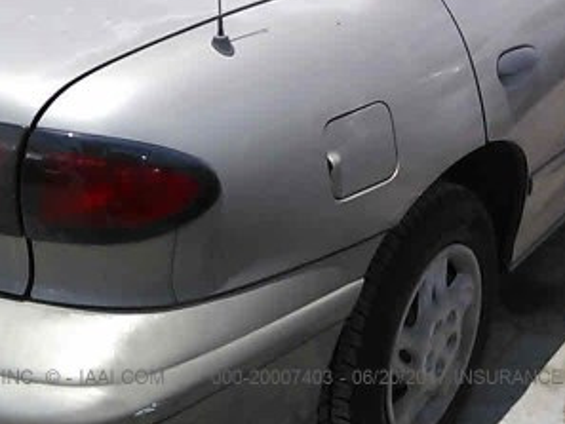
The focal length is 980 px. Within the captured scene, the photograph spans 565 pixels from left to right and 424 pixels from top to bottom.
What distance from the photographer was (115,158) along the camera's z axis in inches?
59.1

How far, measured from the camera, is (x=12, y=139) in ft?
4.98

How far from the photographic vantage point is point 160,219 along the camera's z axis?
155 centimetres

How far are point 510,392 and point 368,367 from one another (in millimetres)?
826

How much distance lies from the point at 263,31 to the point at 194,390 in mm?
648

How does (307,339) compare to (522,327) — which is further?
(522,327)

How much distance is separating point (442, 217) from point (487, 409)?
0.73m

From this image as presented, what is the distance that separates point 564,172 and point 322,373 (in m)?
1.13

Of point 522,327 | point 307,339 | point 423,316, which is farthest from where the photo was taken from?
point 522,327

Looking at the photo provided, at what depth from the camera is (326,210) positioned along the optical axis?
176cm

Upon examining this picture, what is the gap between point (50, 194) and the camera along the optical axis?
1528mm

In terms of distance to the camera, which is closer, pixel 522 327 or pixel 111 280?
pixel 111 280

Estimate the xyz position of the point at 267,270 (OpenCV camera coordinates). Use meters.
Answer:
(-0.03, 0.10, 1.69)

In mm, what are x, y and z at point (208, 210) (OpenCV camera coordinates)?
(-119, -3, 1572)

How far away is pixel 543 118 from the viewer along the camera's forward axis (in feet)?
8.01

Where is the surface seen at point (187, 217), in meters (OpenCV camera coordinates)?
(-0.15, 0.01, 1.56)

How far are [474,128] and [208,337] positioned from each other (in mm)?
834

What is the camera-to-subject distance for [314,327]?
71.0 inches

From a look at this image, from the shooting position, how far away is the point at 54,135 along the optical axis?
1498 mm

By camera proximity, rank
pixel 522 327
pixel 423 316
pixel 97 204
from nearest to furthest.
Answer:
pixel 97 204 → pixel 423 316 → pixel 522 327

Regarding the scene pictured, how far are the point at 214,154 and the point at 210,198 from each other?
0.07 metres

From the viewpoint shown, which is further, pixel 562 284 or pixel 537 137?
pixel 562 284

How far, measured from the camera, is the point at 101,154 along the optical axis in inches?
59.0
